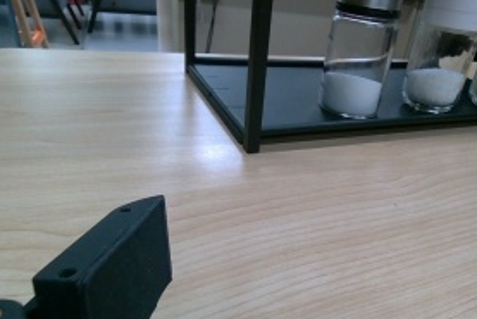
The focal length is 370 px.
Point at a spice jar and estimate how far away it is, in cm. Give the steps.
Location: (362, 33)
Opposite edges: (329, 44), (390, 56)
Apparent size = sqrt((390 - 329)^2 + (56 - 44)^2) = 62 px
True size: about 5.3 cm
Distance from the camera = focal length * true size / apparent size = 370 * 5.3 / 62 = 31.6 cm
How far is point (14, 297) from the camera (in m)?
0.15
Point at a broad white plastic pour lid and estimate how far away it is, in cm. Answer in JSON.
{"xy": [458, 6], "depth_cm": 32.5}
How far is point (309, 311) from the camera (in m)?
0.17
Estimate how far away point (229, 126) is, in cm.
30.7
